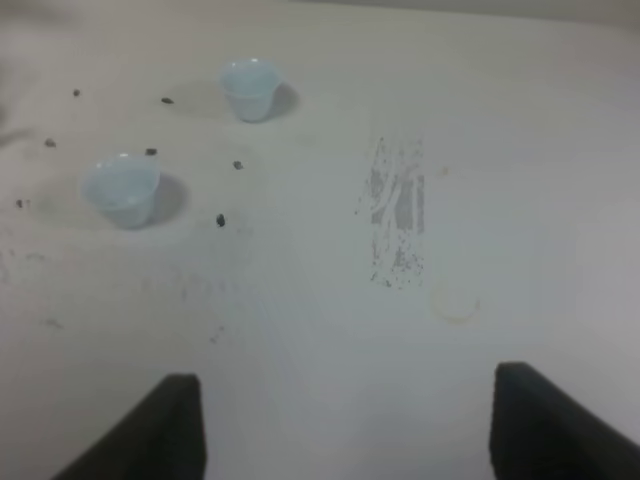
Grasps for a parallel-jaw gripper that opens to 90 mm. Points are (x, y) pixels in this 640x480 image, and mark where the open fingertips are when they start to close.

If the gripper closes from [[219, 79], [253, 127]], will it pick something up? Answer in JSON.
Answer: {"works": true}

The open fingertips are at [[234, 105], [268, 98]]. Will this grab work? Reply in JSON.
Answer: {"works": false, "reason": "too_narrow"}

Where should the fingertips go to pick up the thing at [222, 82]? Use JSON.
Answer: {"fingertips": [[209, 99], [291, 97]]}

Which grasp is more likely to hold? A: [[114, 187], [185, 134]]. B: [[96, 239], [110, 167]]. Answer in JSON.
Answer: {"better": "B", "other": "finger_hits_object"}

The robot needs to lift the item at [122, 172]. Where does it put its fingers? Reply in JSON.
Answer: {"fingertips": [[71, 196], [180, 198]]}

